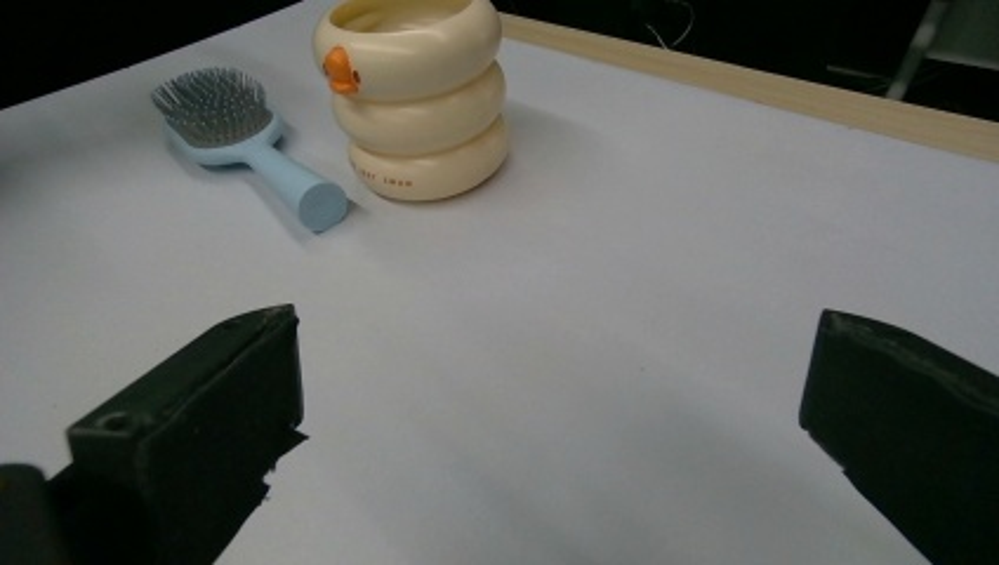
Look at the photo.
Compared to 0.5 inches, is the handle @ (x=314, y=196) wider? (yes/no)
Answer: Yes
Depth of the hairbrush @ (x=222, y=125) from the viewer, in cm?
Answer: Roughly 36 centimetres.
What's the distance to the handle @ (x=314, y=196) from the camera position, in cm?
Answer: About 29 centimetres.
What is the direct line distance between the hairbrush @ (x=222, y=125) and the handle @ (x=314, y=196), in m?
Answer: Roughly 0.12 metres in a straight line.
